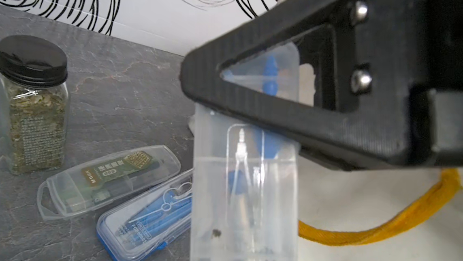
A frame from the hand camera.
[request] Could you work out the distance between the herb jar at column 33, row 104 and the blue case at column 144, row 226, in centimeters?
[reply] 12.6 centimeters
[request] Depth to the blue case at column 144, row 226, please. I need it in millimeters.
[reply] 247 millimeters
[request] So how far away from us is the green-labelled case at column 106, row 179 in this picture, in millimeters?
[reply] 258 millimeters
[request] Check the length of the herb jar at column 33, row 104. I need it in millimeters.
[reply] 109 millimeters
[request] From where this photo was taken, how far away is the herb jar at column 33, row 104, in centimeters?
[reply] 20.1 centimeters
